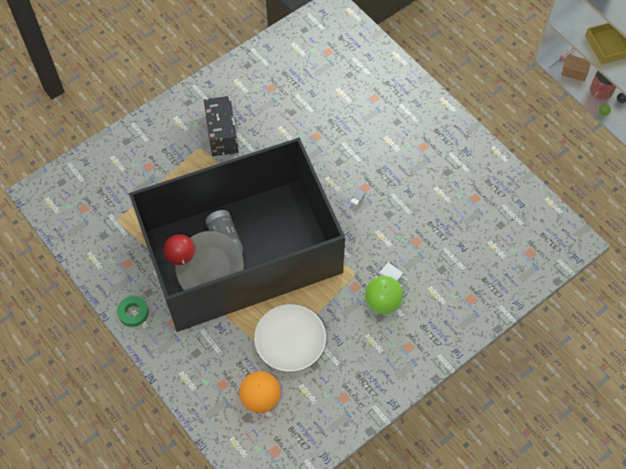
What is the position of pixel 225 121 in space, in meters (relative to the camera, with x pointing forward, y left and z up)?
(2.207, 0.199, 0.258)

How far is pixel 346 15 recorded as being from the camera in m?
2.44

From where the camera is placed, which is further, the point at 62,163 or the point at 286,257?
the point at 62,163

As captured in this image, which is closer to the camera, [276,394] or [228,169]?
[276,394]

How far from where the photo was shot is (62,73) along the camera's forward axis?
3.49 metres

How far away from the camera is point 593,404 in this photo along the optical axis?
9.562 ft

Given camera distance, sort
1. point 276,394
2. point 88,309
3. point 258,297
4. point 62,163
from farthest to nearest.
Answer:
point 88,309 > point 62,163 > point 258,297 > point 276,394

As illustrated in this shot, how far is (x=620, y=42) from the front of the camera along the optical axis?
10.707 feet

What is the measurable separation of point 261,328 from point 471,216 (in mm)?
542

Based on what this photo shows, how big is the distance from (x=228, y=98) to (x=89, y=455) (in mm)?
1233

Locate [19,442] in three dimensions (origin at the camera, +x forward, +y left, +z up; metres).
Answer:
(2.862, 0.871, -0.618)

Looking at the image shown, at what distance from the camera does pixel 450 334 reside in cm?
204.0

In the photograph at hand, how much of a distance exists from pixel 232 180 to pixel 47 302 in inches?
48.17

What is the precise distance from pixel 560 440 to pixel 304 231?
3.964 ft

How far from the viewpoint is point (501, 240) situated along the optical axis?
2143 mm

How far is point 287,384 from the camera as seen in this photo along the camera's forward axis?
6.526 ft

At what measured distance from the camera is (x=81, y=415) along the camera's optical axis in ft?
9.52
